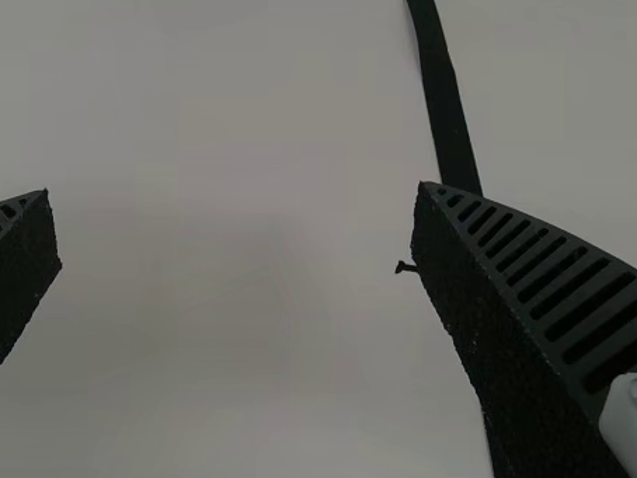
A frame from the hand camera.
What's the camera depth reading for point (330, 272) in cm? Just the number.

31.4

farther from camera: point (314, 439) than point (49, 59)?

No.

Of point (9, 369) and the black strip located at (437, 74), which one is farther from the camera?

black strip located at (437, 74)

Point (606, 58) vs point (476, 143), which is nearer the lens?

point (476, 143)

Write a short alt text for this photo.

Black gripper jaws over a pale surface

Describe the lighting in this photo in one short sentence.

The lighting is dim and soft, leaving the pale surface looking grey.

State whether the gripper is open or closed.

Open

